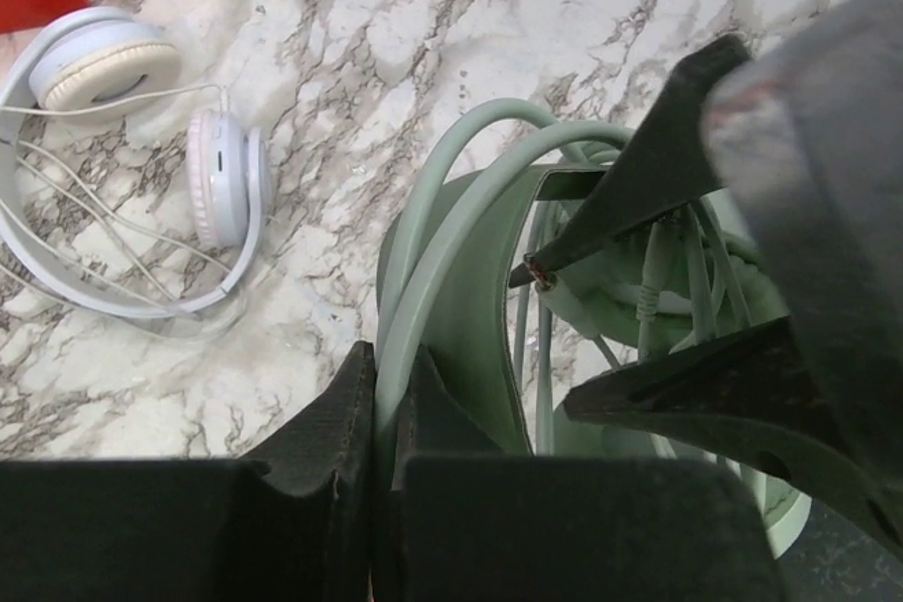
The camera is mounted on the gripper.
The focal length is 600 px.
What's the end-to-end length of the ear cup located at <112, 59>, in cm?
8.8 centimetres
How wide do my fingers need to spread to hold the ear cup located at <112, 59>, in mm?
48 millimetres
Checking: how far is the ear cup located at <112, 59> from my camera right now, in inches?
14.3 inches
